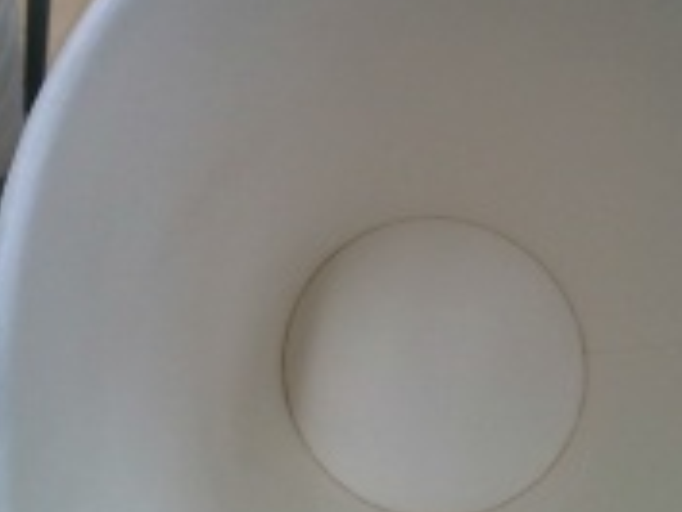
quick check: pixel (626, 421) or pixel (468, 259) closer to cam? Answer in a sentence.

That's pixel (626, 421).

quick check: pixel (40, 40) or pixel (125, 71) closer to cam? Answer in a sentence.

That's pixel (125, 71).

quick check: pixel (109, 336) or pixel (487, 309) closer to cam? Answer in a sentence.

That's pixel (109, 336).

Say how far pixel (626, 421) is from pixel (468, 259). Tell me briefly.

About 3.4 centimetres, straight-line.

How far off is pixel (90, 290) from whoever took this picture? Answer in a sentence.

It's roughly 8.1 centimetres from the lens.

